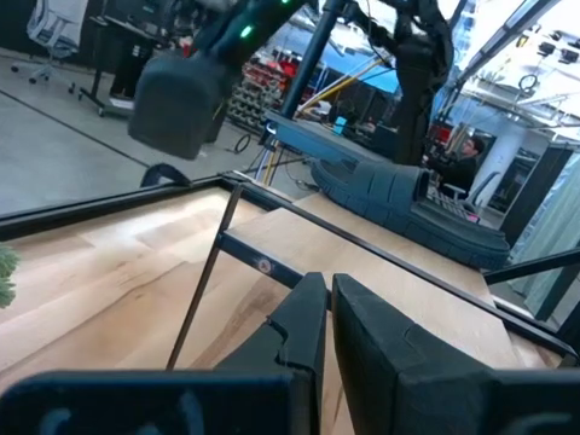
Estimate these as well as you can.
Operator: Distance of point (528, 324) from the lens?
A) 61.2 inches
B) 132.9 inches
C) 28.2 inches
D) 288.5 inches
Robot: C
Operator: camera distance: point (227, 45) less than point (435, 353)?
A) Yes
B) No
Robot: B
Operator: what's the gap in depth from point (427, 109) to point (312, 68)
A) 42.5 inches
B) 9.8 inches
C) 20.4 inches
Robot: C
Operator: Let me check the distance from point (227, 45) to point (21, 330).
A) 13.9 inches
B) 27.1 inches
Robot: A
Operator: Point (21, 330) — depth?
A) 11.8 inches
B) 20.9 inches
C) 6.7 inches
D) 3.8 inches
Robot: A
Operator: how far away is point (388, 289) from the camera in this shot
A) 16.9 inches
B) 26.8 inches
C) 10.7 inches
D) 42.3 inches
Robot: C
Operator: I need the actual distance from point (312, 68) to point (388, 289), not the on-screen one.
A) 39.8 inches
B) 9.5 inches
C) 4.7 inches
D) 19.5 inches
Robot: A
